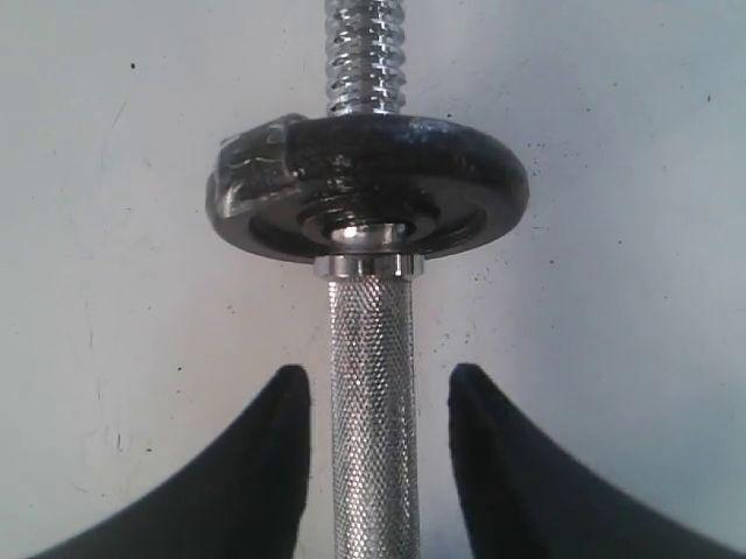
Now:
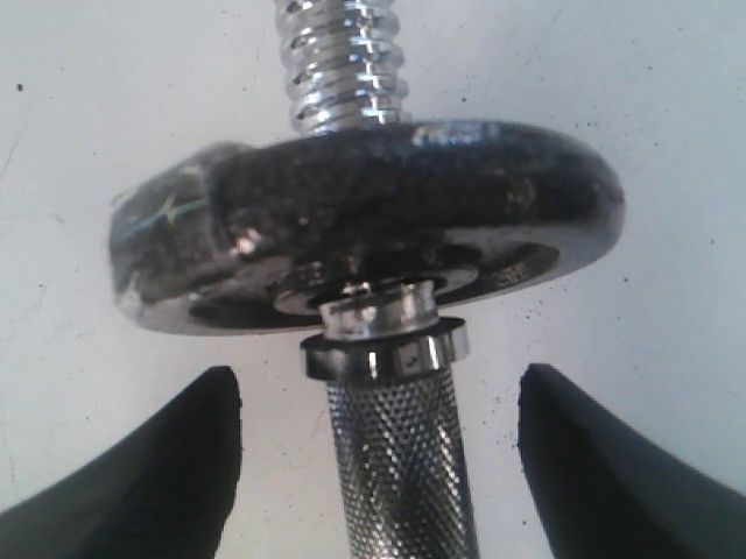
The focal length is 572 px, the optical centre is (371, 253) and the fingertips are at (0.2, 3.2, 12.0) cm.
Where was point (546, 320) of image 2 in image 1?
[489, 284]
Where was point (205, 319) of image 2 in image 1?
[254, 236]
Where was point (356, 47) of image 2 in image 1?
[375, 69]
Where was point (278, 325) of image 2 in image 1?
[297, 252]
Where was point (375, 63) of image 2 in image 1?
[386, 81]
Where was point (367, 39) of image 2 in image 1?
[383, 65]
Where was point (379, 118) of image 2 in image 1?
[383, 114]
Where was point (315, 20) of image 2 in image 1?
[351, 49]
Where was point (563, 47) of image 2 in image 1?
[526, 86]
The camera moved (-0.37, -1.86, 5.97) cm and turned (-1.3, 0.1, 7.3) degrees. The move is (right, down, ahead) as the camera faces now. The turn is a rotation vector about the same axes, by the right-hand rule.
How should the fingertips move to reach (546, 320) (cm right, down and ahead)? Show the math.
Match in image 1: (489, 284)
Lens distortion: small
Without the rotation = (489, 284) rotated by (1.3, -0.1, -7.3) degrees = (490, 256)
Disparity in y = 256 - 320 = -64 px
Pixels from centre = 256 - 253 = 3 px
Depth = (focal length * move down - pixels from centre * move ahead) / disparity = (572 * (-1.86) - 3 * 5.97) / (-64) = (-1063.92 - 17.91) / (-64) = -1081.83 / (-64) = 16.9 cm
Right of the camera = (x - centre x) * depth / focal length = (546 - 371) * 16.9 / 572 = 5.2 cm
Down from the camera = (y - centre y) * depth / focal length = (320 - 253) * 16.9 / 572 = 2.0 cm
Offset = (right, down, depth) - fingertips = (5.2, 2.0, 16.9) - (0.2, 3.2, 12.0) = (5.0, -1.2, 4.9) cm
Would closing now pinch that exact spot? no
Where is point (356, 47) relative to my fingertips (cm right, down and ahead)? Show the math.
Match in image 1: (375, 69)
Lens distortion: small, but the parallax is too slight for a reliable depth
Depth ~ 10.0 cm
Right of the camera = (x - centre x) * depth / focal length = (356 - 371) * 10.0 / 572 = -0.3 cm
Down from the camera = (y - centre y) * depth / focal length = (47 - 253) * 10.0 / 572 = -3.6 cm
Offset = (right, down, depth) - fingertips = (-0.3, -3.6, 10.0) - (0.2, 3.2, 12.0) = (-0.5, -6.8, -2.0) cm
Would closing now pinch that exact spot? no
